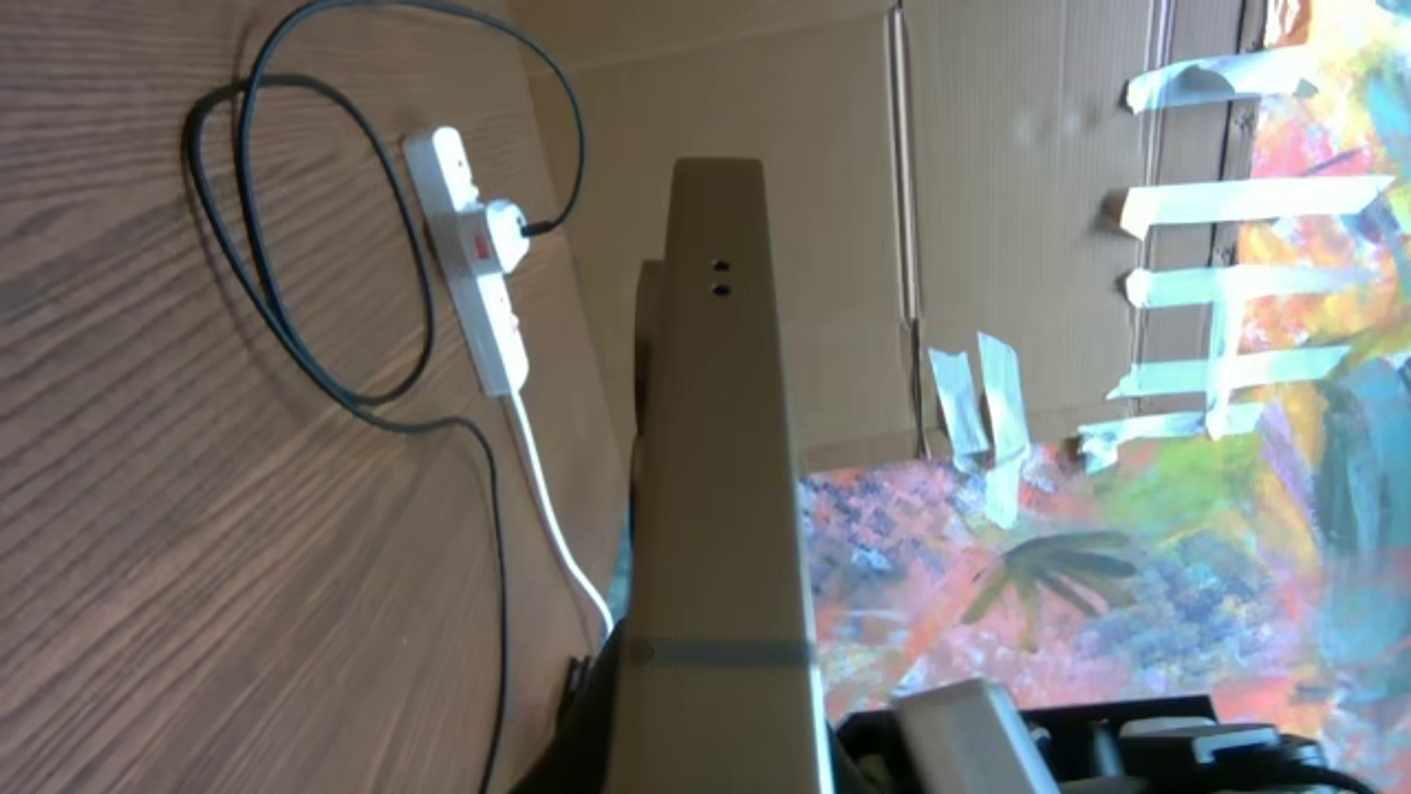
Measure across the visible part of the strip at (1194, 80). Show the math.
Physical size ≈ 22.3 cm
Edges: (1128, 88), (1312, 68)
Size in the image = √((1312 − 1128)² + (88 − 68)²) = 185 px
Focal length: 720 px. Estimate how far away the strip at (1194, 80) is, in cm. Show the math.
Distance = focal length × physical size ÷ size in the image = 720 × 22.3 ÷ 185 = 86.8 cm
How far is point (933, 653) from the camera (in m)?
1.277
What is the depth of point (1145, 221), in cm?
95.1
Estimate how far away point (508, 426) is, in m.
0.626
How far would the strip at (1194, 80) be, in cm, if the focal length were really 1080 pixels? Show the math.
Distance = focal length × physical size ÷ size in the image = 1080 × 22.3 ÷ 185 = 130.2 cm
